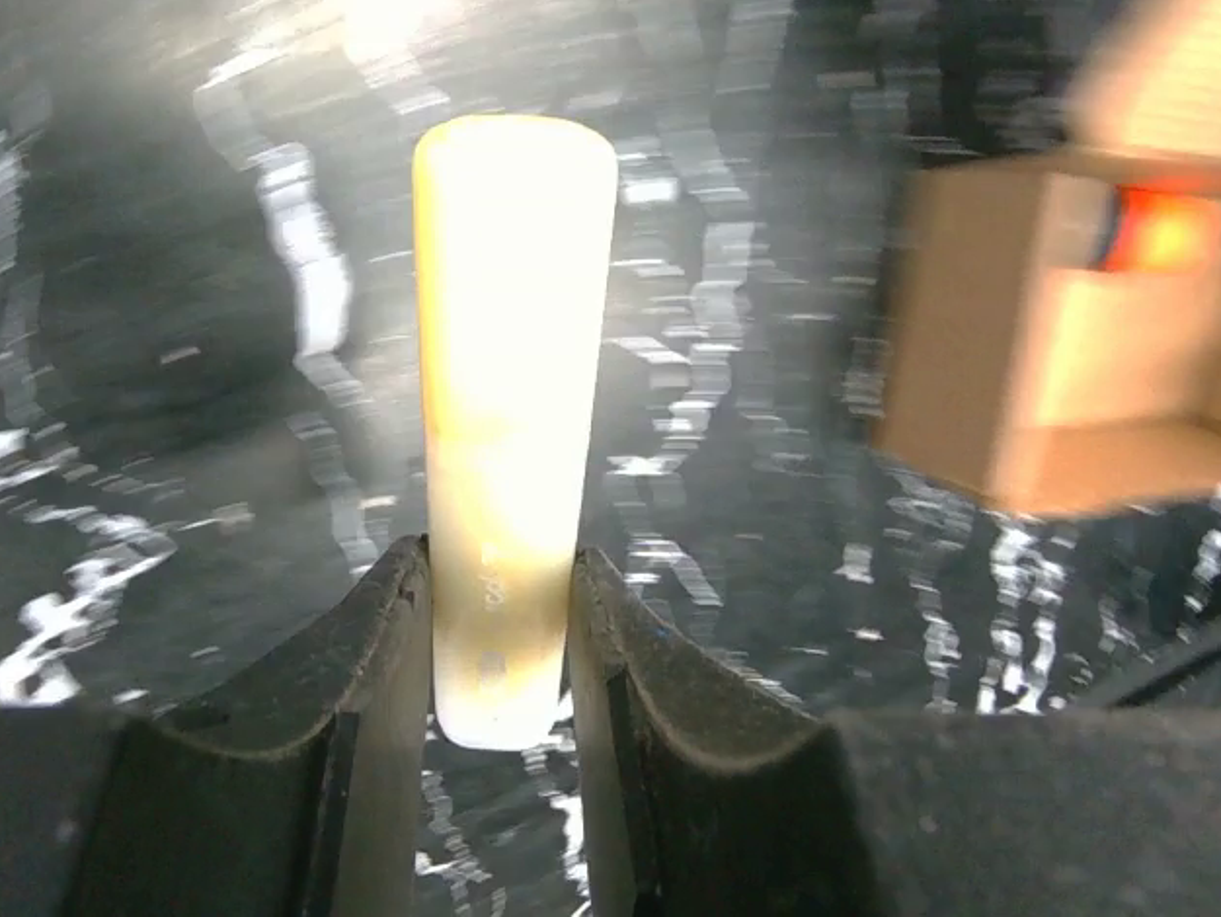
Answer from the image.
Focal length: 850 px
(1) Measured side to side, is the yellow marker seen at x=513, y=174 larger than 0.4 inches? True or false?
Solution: true
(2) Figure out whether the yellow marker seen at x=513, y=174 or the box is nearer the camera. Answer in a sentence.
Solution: Measured from the camera, the closer of the box and the yellow marker seen at x=513, y=174 is the yellow marker.
